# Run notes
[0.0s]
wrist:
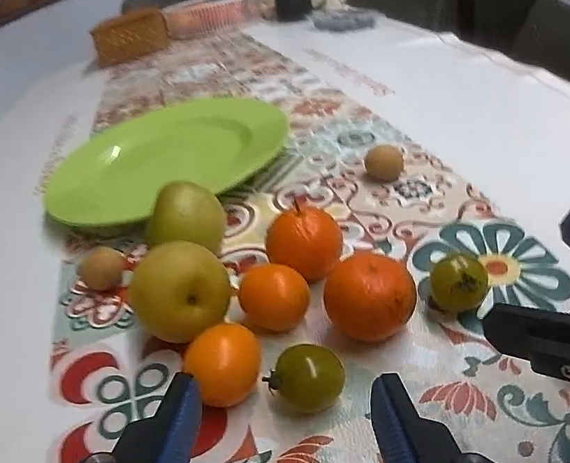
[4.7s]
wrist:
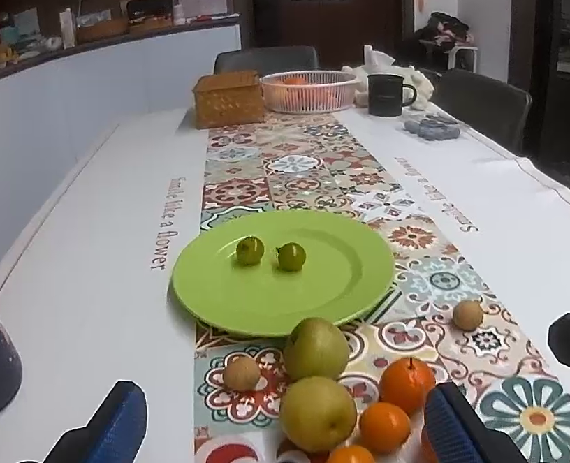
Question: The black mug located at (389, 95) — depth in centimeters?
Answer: 96.5 centimetres

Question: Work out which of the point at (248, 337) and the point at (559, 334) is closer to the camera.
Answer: the point at (559, 334)

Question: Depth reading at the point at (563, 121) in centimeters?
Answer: 187.9 centimetres

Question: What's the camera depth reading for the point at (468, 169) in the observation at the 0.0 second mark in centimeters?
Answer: 30.2 centimetres

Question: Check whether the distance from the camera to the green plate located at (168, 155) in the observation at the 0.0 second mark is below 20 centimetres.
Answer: no

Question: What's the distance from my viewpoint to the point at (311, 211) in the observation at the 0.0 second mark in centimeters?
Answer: 22.3 centimetres

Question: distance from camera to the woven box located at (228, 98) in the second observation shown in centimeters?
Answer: 94.9 centimetres

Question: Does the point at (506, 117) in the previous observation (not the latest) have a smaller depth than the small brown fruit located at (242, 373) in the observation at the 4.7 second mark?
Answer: no

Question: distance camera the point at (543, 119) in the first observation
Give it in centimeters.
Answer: 36.9 centimetres

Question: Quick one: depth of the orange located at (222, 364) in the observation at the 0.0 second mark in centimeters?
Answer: 16.3 centimetres

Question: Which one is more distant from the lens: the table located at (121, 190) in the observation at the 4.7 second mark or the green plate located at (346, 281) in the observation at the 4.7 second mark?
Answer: the table

